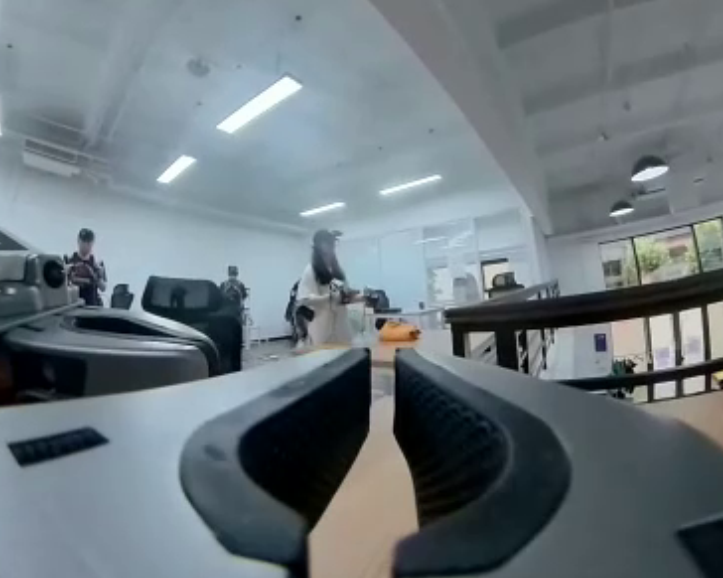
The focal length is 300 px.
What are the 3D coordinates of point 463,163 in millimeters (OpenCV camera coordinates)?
(2120, -2503, 5541)

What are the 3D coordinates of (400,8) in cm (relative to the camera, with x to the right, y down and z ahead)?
(14.9, -113.6, 87.5)

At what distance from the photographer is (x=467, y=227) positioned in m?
5.67

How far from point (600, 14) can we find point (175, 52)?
4947 millimetres

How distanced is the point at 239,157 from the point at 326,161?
177.2cm

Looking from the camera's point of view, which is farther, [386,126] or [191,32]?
[386,126]

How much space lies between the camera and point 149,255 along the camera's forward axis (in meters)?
5.43

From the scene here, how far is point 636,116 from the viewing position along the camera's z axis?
3.38 meters

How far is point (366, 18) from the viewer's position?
2.22 m

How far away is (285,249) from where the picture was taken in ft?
25.03

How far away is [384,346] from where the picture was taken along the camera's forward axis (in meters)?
1.94

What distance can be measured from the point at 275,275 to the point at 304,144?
354.1 centimetres

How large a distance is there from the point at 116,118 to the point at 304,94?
2.88m

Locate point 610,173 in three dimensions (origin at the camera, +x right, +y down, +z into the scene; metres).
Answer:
(5.919, -2.368, 5.370)

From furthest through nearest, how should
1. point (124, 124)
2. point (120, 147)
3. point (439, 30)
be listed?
point (120, 147), point (124, 124), point (439, 30)

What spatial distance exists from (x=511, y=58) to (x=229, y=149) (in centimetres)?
497.7

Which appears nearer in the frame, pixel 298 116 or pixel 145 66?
pixel 145 66

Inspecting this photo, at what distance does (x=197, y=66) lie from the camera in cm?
188.0

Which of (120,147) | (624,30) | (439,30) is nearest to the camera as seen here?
(439,30)

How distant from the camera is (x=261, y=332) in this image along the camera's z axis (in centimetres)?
710.1

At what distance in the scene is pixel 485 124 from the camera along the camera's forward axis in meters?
1.84

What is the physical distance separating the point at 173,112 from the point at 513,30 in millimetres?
4849

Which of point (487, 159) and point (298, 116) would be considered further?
point (487, 159)
